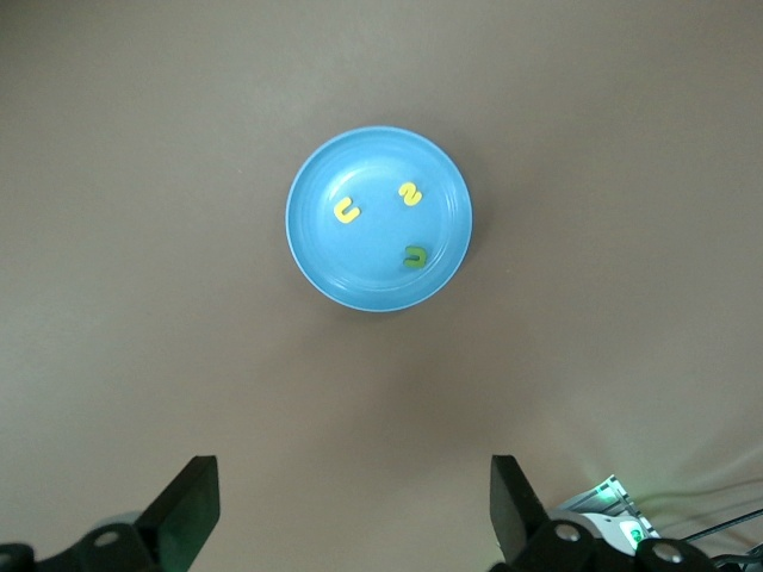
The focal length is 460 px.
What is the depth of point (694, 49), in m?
0.476
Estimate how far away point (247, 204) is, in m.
0.503
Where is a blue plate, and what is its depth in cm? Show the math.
Pixel: (379, 207)
Edges: (286, 219), (471, 219)
Size in pixels = 471 - 286 = 185 px
True size: about 19.7 cm
Distance from the camera = focal length * true size / size in pixels = 460 * 19.7 / 185 = 49.0 cm
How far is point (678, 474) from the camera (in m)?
0.641
